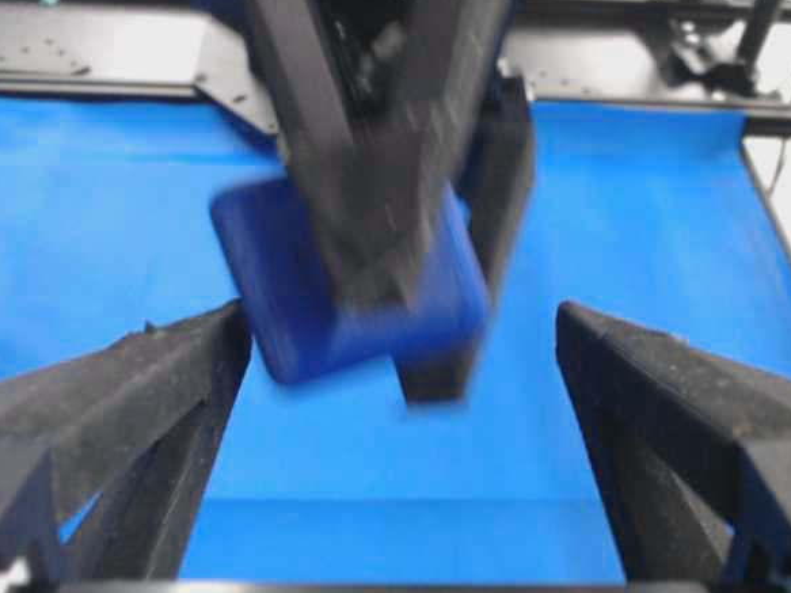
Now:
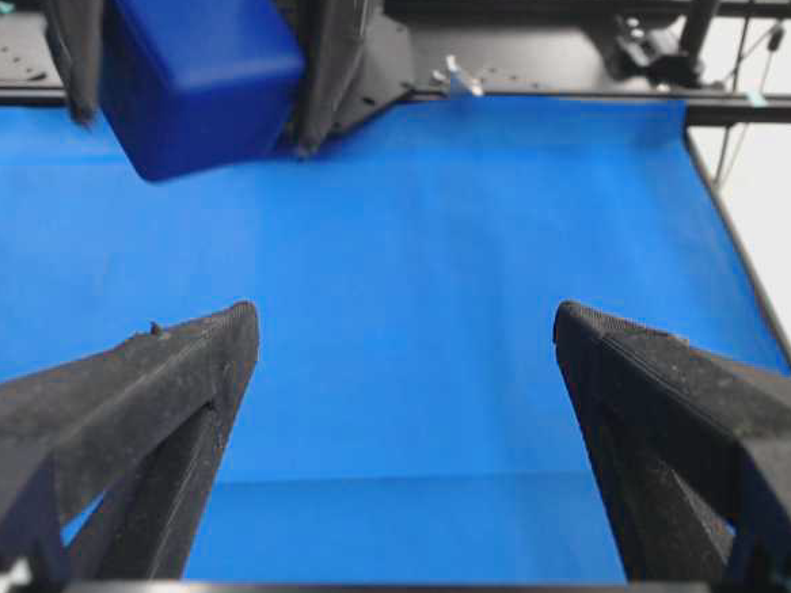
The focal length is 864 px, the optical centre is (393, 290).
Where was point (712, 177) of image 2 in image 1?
[767, 188]
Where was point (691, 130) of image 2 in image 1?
[746, 141]
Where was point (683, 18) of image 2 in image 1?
[740, 24]
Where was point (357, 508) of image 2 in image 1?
[396, 524]
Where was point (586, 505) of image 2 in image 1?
hidden
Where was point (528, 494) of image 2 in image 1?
[571, 516]
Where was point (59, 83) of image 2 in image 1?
[105, 78]
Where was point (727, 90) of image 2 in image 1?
[785, 100]
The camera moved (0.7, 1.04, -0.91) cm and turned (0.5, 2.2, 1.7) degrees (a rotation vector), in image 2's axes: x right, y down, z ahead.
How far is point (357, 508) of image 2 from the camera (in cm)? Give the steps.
Match in image 1: (396, 524)
Lens distortion: small
Without the rotation = (396, 524) rotated by (-0.5, -2.2, -1.7) degrees = (370, 533)
Disparity in y = 533 - 508 = 25 px
Pixels from centre = 533 - 290 = 243 px
Depth = (focal length * move down - pixels from centre * move ahead) / disparity = (864 * 1.04 - 243 * (-0.91)) / 25 = (898.56 - (-221.13)) / 25 = 1119.69 / 25 = 44.8 cm
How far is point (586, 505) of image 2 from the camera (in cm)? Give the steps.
Match in image 1: hidden, so can't triangulate
Depth ~ 45.6 cm
